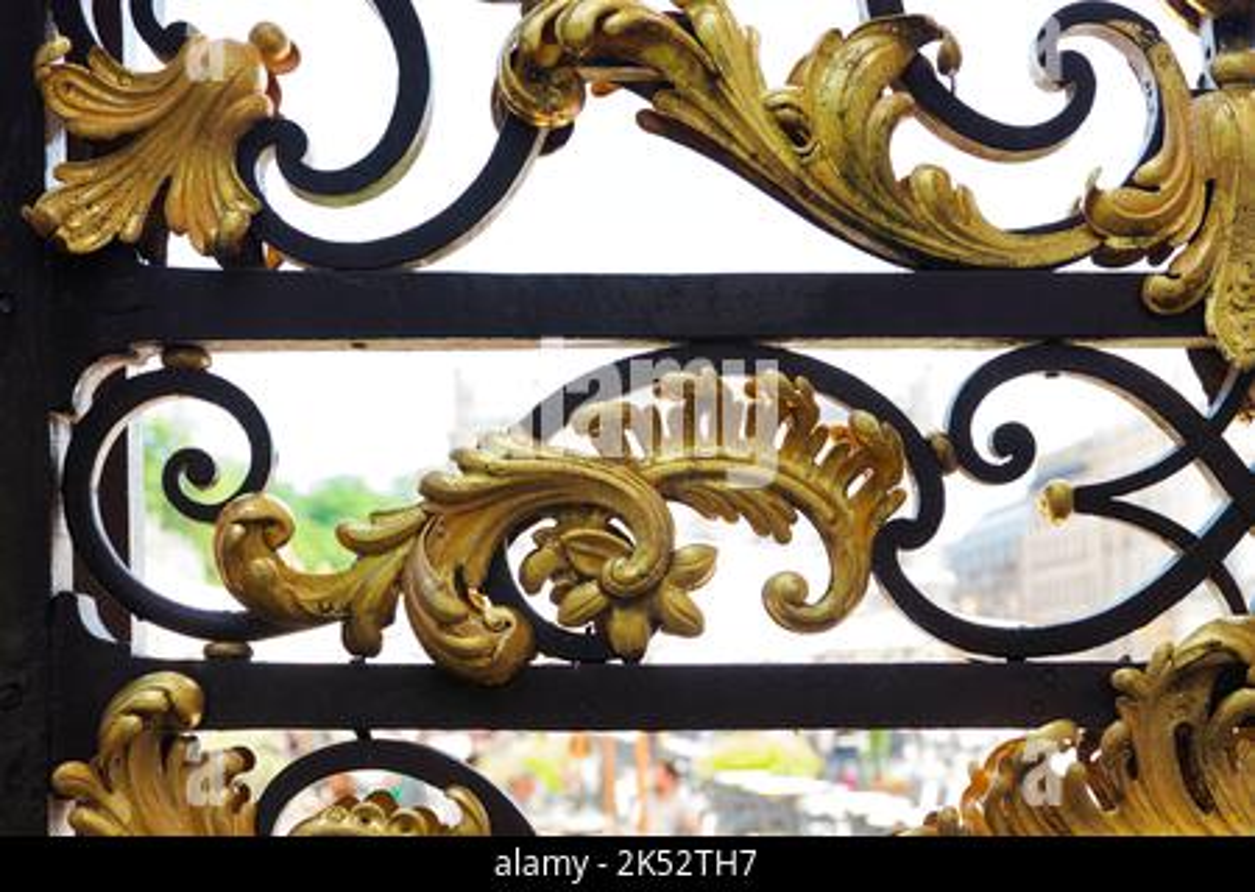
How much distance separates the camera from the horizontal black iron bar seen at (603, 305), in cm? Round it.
174
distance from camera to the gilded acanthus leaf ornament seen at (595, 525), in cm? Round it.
172
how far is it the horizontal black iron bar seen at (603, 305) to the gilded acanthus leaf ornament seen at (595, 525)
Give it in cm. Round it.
12
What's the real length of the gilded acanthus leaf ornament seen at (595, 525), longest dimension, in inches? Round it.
14
